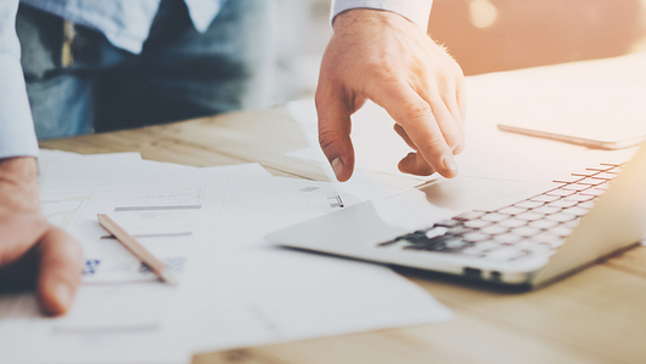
Query: Please tell me whether the spot at pixel 472,271 or the spot at pixel 3,24 is farther from the camera. Answer in a sentence.
Result: The farther one is the spot at pixel 3,24.
Query: Distance of the spot at pixel 12,141 from the lens, in millimetres? A rough figure will do. Tell me briefly.
Result: Looks like 551 mm.
Query: Depth reading at the laptop keyboard, in millimetres? A rough figure will do. Answer in a sentence.
Result: The depth is 491 mm.
